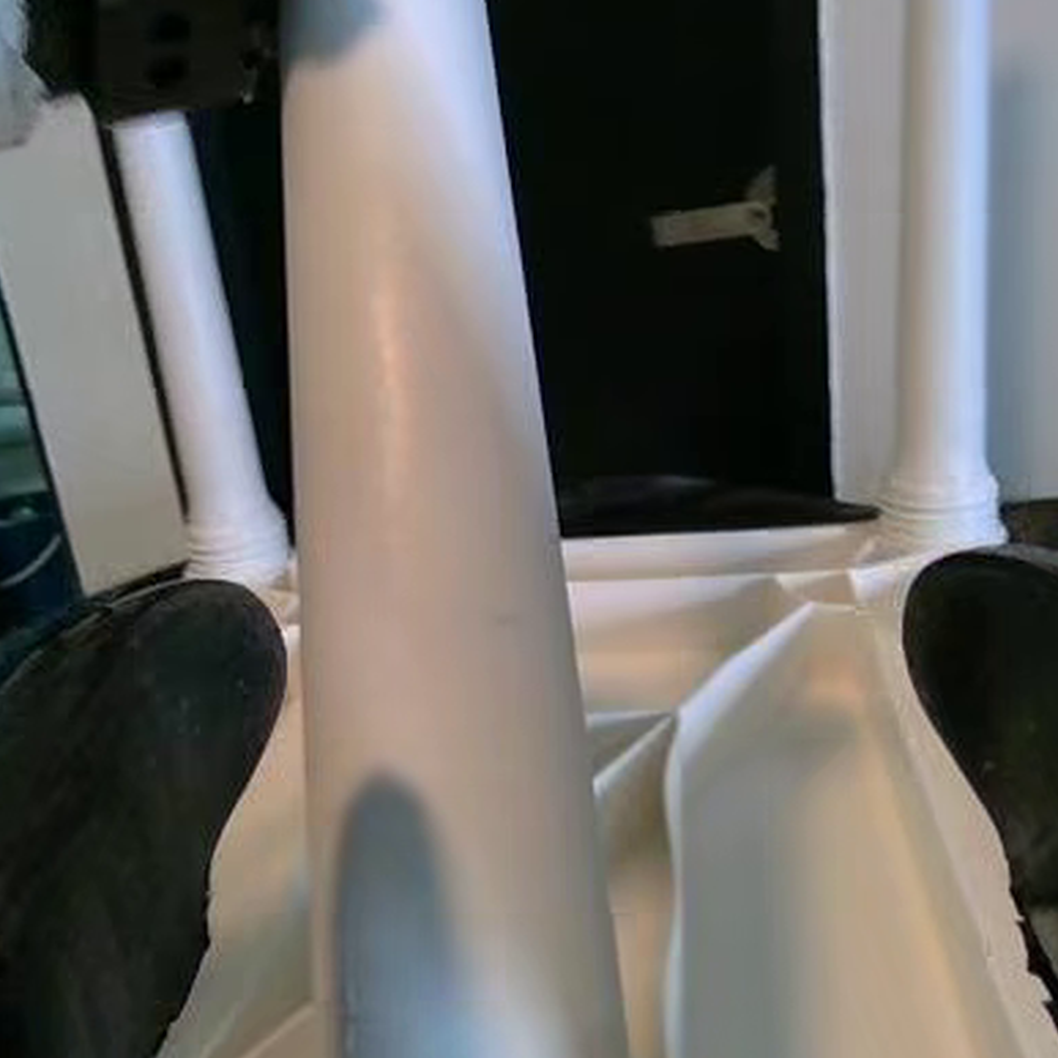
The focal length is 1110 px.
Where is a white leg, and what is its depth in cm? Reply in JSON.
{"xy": [466, 950], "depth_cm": 11.9}
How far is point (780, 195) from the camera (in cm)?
72.8
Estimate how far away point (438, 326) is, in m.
0.162
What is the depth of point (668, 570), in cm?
50.0
